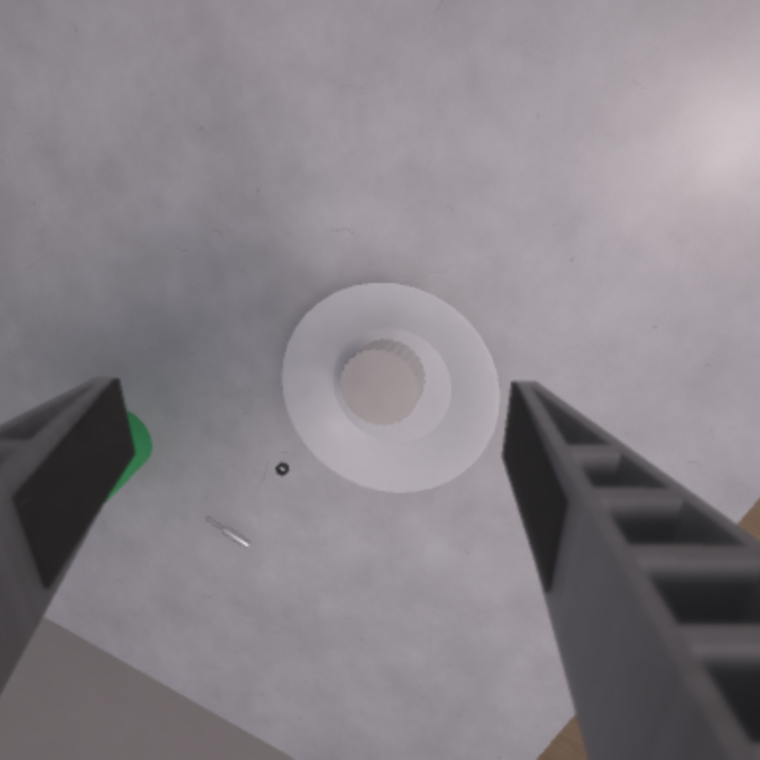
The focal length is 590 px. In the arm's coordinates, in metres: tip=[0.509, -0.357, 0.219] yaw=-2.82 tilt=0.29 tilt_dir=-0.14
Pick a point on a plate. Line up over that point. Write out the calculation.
Plate: at (440, 412)
Going straight down, the gripper lands at: (474, 241)
Error right in the picture ≈ -0.017 m
Error up in the picture ≈ -0.120 m
Picture right, in the arm's axes = (cos(yaw), sin(yaw)) = (cos(-2.82), sin(-2.82)) = (-0.949, -0.316)
Picture up, in the arm's axes = (-sin(yaw), cos(yaw)) = (0.316, -0.949)
Move = error right × picture right + error up × picture up = -0.017 × (-0.949, -0.316) + (-0.120) × (0.316, -0.949) = (-0.022, 0.119) m
Target = tip + move = (0.509, -0.357) + (-0.022, 0.119) = (0.487, -0.238) m
Distance to move = √((-0.022)² + 0.119²) = 0.121 m
Lined up to begin with (within 0.02 m)? 0.121 ≥ 0.02, so no
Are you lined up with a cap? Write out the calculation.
Cap: at (382, 382)
Going straight down, the gripper lands at: (474, 241)
Error right in the picture ≈ -0.052 m
Error up in the picture ≈ -0.091 m
Picture right, in the arm's axes = (cos(yaw), sin(yaw)) = (cos(-2.82), sin(-2.82)) = (-0.949, -0.316)
Picture up, in the arm's axes = (-sin(yaw), cos(yaw)) = (0.316, -0.949)
Move = error right × picture right + error up × picture up = -0.052 × (-0.949, -0.316) + (-0.091) × (0.316, -0.949) = (0.021, 0.103) m
Target = tip + move = (0.509, -0.357) + (0.021, 0.103) = (0.530, -0.254) m
Distance to move = √(0.021² + 0.103²) = 0.105 m
Lined up (within 0.02 m)? 0.105 ≥ 0.02, so no
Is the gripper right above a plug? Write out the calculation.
Plug: at (230, 533)
Going straight down, the gripper lands at: (474, 241)
Error right in the picture ≈ -0.191 m
Error up in the picture ≈ -0.250 m
Picture right, in the arm's axes = (cos(yaw), sin(yaw)) = (cos(-2.82), sin(-2.82)) = (-0.949, -0.316)
Picture up, in the arm's axes = (-sin(yaw), cos(yaw)) = (0.316, -0.949)
Move = error right × picture right + error up × picture up = -0.191 × (-0.949, -0.316) + (-0.250) × (0.316, -0.949) = (0.102, 0.298) m
Target = tip + move = (0.509, -0.357) + (0.102, 0.298) = (0.611, -0.059) m
Distance to move = √(0.102² + 0.298²) = 0.315 m
Lined up (within 0.02 m)? 0.315 ≥ 0.02, so no
